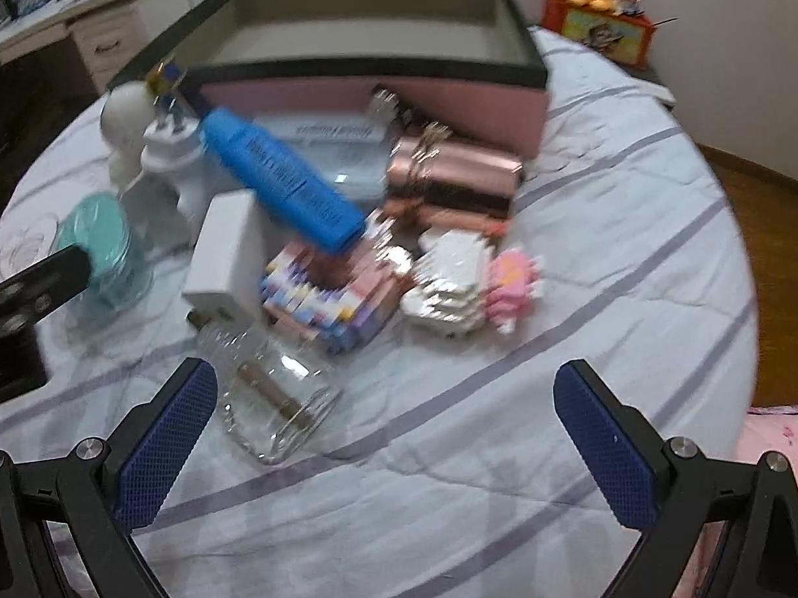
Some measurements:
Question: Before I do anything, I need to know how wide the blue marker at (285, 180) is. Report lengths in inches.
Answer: 1.0 in.

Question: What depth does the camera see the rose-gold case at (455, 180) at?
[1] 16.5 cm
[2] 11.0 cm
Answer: [1]

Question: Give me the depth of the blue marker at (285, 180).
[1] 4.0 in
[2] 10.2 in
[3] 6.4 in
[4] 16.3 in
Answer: [3]

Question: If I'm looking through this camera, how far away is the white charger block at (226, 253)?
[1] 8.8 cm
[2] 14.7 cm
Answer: [2]

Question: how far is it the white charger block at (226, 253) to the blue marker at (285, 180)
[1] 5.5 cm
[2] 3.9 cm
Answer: [2]

